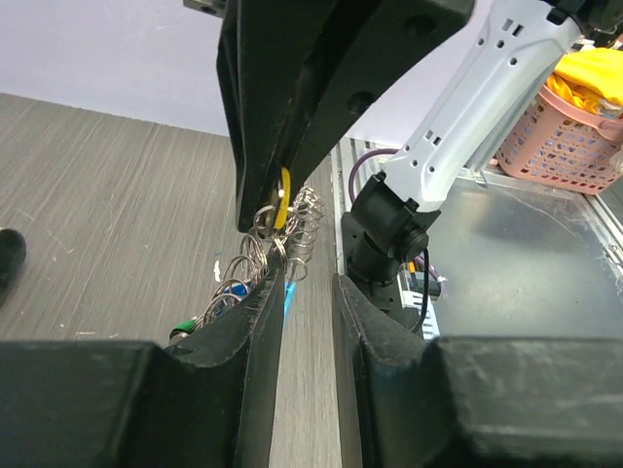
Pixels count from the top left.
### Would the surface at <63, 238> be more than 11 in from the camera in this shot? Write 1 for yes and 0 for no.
1

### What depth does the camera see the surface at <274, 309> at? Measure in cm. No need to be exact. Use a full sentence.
From where the picture was taken, the surface at <274, 309> is about 12 cm away.

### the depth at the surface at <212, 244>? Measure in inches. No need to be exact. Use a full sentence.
The surface at <212, 244> has a depth from the camera of 19 in.

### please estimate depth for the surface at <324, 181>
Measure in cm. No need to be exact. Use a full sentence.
In camera coordinates, the surface at <324, 181> has a depth of 63 cm.

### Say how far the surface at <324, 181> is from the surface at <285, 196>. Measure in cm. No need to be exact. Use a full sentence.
Taking depth into account, the surface at <324, 181> and the surface at <285, 196> are 50 cm apart.

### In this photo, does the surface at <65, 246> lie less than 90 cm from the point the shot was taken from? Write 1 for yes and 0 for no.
1

